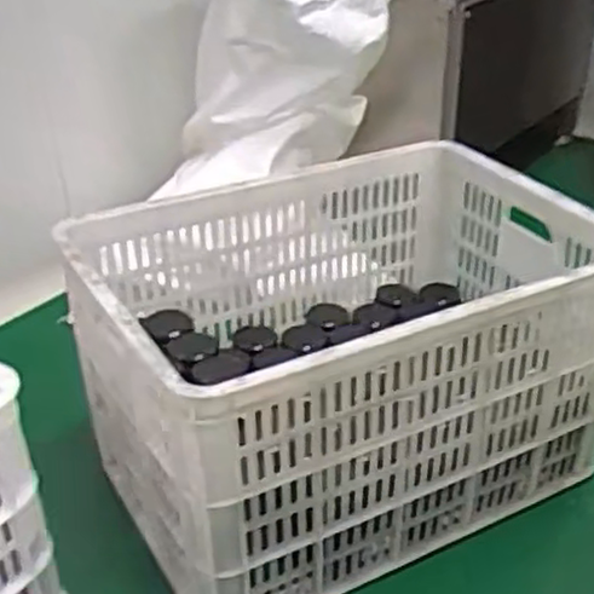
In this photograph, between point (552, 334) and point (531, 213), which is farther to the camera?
point (531, 213)

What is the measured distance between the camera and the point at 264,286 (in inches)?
48.94

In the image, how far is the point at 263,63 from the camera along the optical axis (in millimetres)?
1340

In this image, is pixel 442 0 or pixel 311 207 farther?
pixel 442 0

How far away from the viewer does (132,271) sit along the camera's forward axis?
1.10 metres

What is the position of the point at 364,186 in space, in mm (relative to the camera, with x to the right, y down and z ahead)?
(95, -152, 1214)

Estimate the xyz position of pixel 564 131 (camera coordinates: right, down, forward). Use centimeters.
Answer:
(63.7, -39.4, 206.1)

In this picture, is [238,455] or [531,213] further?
[531,213]

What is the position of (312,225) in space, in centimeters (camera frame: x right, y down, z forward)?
(2.3, -10.1, 125.0)

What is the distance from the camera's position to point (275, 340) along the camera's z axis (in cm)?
118.8

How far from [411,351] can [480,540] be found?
1.125ft

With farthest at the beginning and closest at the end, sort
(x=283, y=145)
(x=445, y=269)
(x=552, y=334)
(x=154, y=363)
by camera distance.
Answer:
1. (x=283, y=145)
2. (x=445, y=269)
3. (x=552, y=334)
4. (x=154, y=363)

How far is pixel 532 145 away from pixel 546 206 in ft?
3.20

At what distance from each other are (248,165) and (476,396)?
691 mm

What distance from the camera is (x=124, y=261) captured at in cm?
108.4

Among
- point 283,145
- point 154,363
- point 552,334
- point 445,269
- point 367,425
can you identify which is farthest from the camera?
point 283,145

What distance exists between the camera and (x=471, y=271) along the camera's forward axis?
1.26 meters

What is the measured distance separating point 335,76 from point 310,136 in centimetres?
15.3

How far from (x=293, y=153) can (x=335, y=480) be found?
70.5 centimetres

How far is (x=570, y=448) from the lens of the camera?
3.523ft

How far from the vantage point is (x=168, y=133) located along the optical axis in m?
1.61

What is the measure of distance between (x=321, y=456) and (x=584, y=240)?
471 millimetres

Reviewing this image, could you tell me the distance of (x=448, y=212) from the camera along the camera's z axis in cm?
123.9
